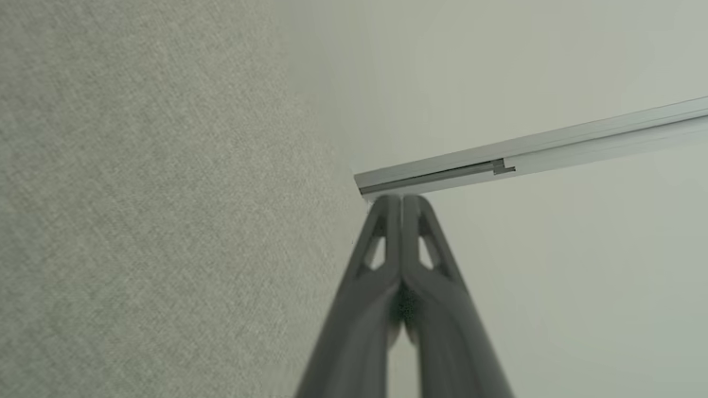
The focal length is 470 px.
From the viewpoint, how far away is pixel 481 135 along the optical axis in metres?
0.711

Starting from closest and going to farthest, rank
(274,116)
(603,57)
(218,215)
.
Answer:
(218,215)
(274,116)
(603,57)

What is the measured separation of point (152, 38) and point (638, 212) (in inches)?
29.34

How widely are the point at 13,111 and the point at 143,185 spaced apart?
56 millimetres

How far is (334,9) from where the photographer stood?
66.5 centimetres

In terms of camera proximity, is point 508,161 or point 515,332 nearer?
point 508,161

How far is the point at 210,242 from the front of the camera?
239 mm

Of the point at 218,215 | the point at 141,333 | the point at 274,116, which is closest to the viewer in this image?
the point at 141,333

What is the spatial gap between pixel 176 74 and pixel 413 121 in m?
0.521

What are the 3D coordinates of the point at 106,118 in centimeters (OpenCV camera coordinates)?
(-9.9, -3.3, 19.7)

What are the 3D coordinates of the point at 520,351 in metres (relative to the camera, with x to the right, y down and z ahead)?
(0.336, 0.309, 0.915)

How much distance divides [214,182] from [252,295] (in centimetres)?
6.4

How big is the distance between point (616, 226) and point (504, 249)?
0.191 meters

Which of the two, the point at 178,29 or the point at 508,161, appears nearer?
the point at 178,29

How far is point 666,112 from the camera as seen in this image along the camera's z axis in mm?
620

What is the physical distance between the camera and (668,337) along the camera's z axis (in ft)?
2.666

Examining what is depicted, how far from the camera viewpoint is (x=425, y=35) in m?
0.651

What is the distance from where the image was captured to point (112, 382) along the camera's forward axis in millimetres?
181

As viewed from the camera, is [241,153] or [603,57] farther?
[603,57]

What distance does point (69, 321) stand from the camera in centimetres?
17.0

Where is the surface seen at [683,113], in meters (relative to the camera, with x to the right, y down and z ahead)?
(0.485, -0.125, 0.618)

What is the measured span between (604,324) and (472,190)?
0.379 m

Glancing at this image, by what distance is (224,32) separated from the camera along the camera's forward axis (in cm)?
28.9
